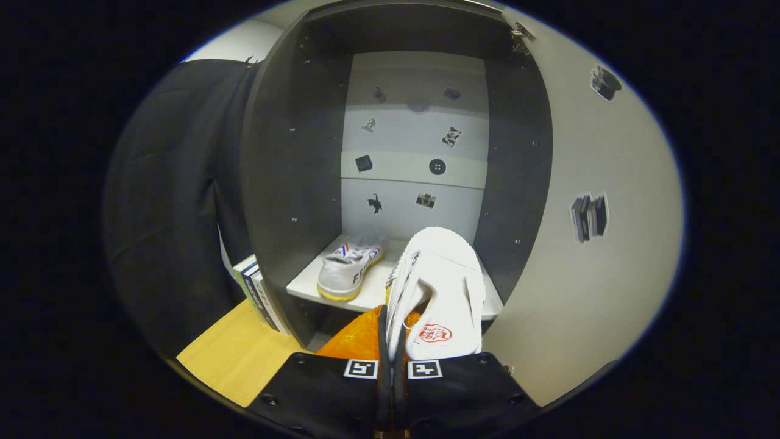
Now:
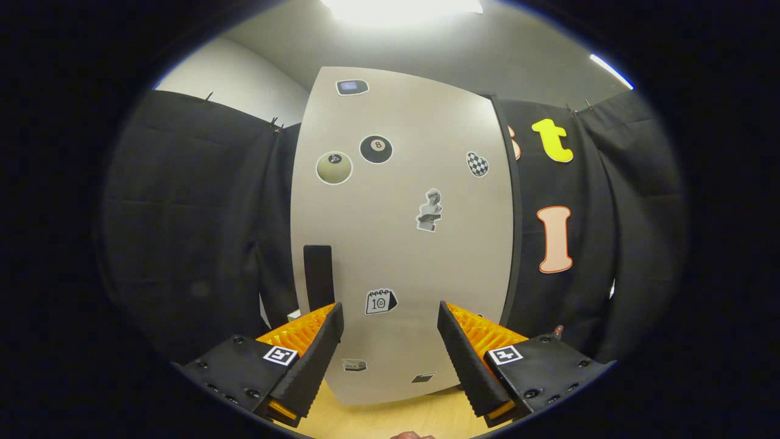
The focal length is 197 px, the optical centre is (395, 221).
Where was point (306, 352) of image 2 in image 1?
on the gripper
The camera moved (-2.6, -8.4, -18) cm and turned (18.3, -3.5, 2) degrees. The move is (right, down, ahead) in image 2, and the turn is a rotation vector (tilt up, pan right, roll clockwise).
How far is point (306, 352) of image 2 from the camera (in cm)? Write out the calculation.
In image 1: it moves with the camera, so can't triangulate
Depth ≈ 7.0 cm
